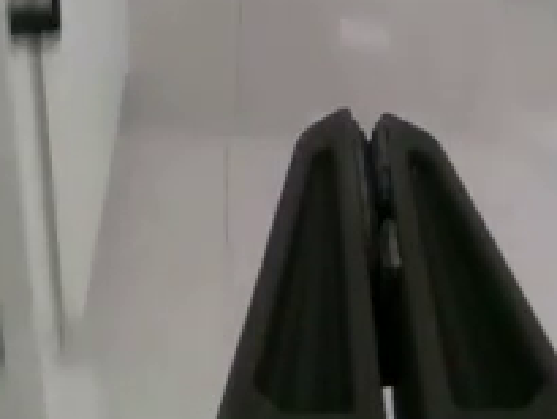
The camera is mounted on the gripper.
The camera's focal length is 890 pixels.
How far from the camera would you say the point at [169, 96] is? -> The point at [169, 96] sits about 141.4 cm away.
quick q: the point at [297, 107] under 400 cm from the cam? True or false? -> True
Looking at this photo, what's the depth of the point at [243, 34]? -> Approximately 139.0 cm.
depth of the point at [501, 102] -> Roughly 152.4 cm from the viewpoint.
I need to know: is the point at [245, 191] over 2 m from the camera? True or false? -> False
